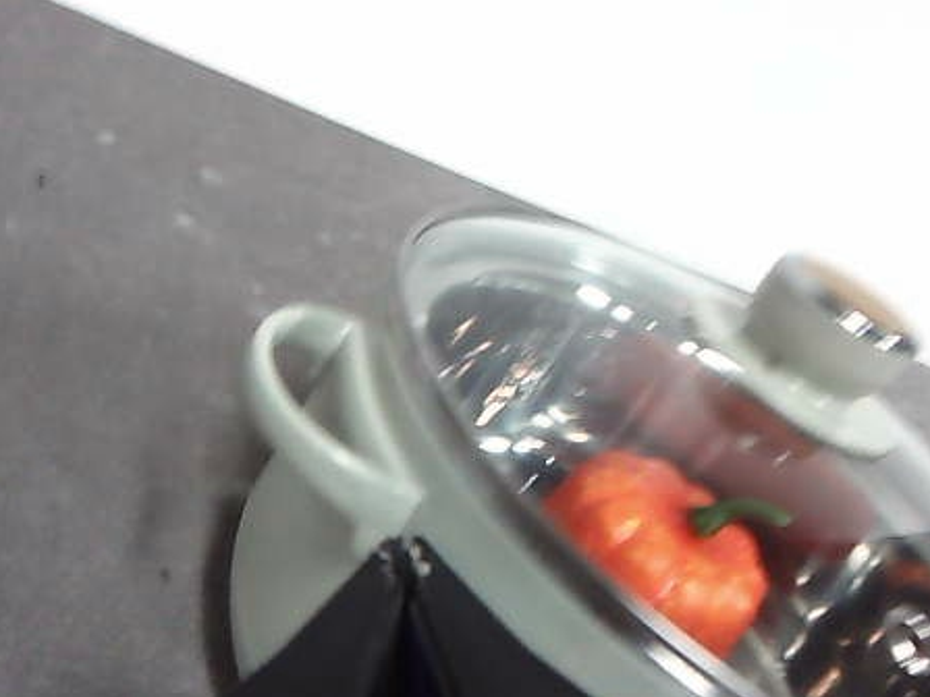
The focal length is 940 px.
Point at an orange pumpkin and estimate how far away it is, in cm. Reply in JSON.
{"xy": [663, 544], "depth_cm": 30.1}
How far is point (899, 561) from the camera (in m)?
0.349
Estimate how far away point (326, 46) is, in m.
0.759
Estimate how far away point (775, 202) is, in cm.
92.3
